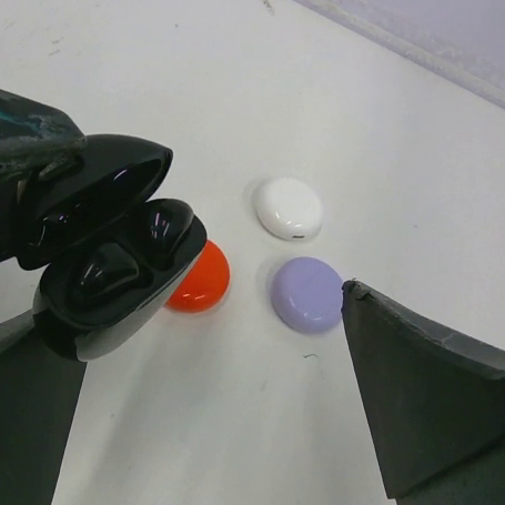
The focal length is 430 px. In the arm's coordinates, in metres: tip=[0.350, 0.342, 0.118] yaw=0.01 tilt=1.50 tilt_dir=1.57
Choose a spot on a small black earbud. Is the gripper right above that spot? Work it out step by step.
Small black earbud: at (109, 272)
Where the gripper would land: (168, 378)
Gap right in the image ≈ -0.035 m
Gap up in the image ≈ -0.025 m, after correcting for the viewing angle (in raw pixels, the point is above the landing spot)
Image right, in the arm's axes = (cos(yaw), sin(yaw)) = (cos(0.01), sin(0.01)) = (1.000, 0.010)
Image up, in the arm's axes = (-sin(yaw), cos(yaw)) = (-0.010, 1.000)
Move = gap right × image right + gap up × image up = -0.035 × (1.000, 0.010) + (-0.025) × (-0.010, 1.000) = (-0.035, -0.025) m
Target = tip + move = (0.350, 0.342) + (-0.035, -0.025) = (0.315, 0.317) m
Distance to move = √((-0.035)² + (-0.025)²) = 0.043 m
Lined up (within 0.02 m)? 0.043 ≥ 0.02, so no
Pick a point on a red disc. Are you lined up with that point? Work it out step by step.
Red disc: at (200, 291)
Where the gripper would land: (168, 378)
Gap right in the image ≈ 0.012 m
Gap up in the image ≈ 0.045 m
Image right, in the arm's axes = (cos(yaw), sin(yaw)) = (cos(0.01), sin(0.01)) = (1.000, 0.010)
Image up, in the arm's axes = (-sin(yaw), cos(yaw)) = (-0.010, 1.000)
Move = gap right × image right + gap up × image up = 0.012 × (1.000, 0.010) + 0.045 × (-0.010, 1.000) = (0.012, 0.045) m
Target = tip + move = (0.350, 0.342) + (0.012, 0.045) = (0.362, 0.387) m
Distance to move = √(0.012² + 0.045²) = 0.047 m
Lined up (within 0.02 m)? 0.047 ≥ 0.02, so no
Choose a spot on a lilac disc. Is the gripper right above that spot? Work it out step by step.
Lilac disc: at (306, 288)
Where the gripper would land: (168, 378)
Gap right in the image ≈ 0.078 m
Gap up in the image ≈ 0.055 m
Image right, in the arm's axes = (cos(yaw), sin(yaw)) = (cos(0.01), sin(0.01)) = (1.000, 0.010)
Image up, in the arm's axes = (-sin(yaw), cos(yaw)) = (-0.010, 1.000)
Move = gap right × image right + gap up × image up = 0.078 × (1.000, 0.010) + 0.055 × (-0.010, 1.000) = (0.077, 0.056) m
Target = tip + move = (0.350, 0.342) + (0.077, 0.056) = (0.427, 0.398) m
Distance to move = √(0.077² + 0.056²) = 0.095 m
Lined up (within 0.02 m)? 0.095 ≥ 0.02, so no
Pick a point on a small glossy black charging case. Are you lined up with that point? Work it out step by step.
Small glossy black charging case: at (77, 205)
Where the gripper would land: (168, 378)
Gap right in the image ≈ -0.044 m
Gap up in the image ≈ -0.013 m, after correcting for the viewing angle (in raw pixels, the point is above the landing spot)
Image right, in the arm's axes = (cos(yaw), sin(yaw)) = (cos(0.01), sin(0.01)) = (1.000, 0.010)
Image up, in the arm's axes = (-sin(yaw), cos(yaw)) = (-0.010, 1.000)
Move = gap right × image right + gap up × image up = -0.044 × (1.000, 0.010) + (-0.013) × (-0.010, 1.000) = (-0.044, -0.013) m
Target = tip + move = (0.350, 0.342) + (-0.044, -0.013) = (0.306, 0.329) m
Distance to move = √((-0.044)² + (-0.013)²) = 0.046 m
Lined up (within 0.02 m)? 0.046 ≥ 0.02, so no
